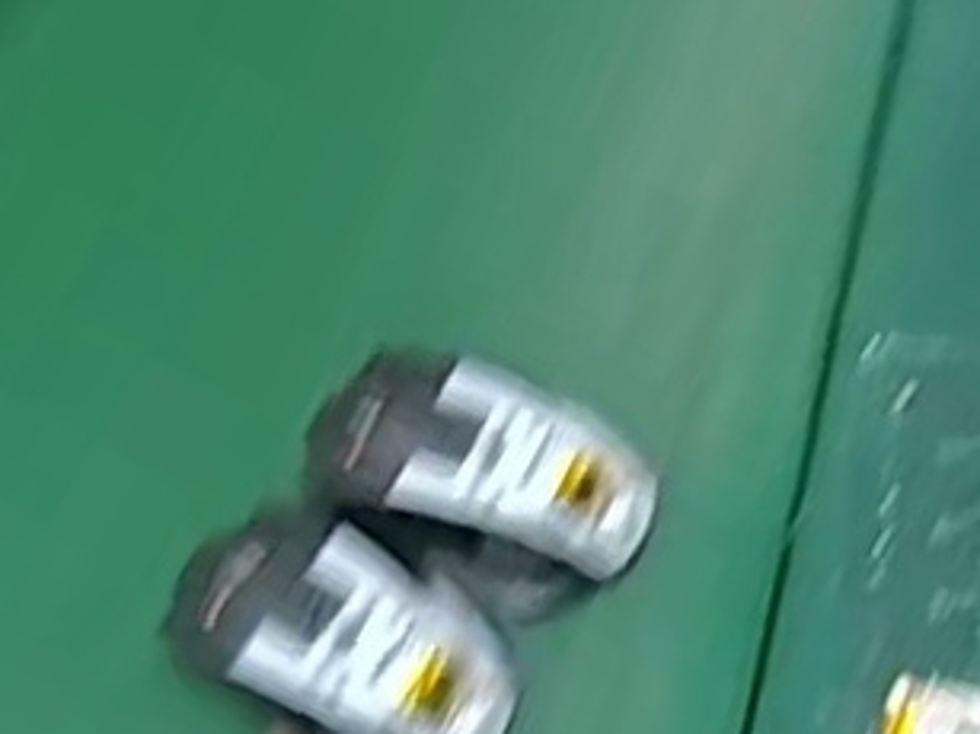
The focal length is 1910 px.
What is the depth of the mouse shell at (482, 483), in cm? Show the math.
Edges: (338, 388), (635, 567)
Actual size ≈ 11.5 cm
Size in the image = √((635 − 338)² + (567 − 388)²) = 347 px
Depth = focal length × actual size ÷ size in the image = 1910 × 11.5 ÷ 347 = 63.3 cm
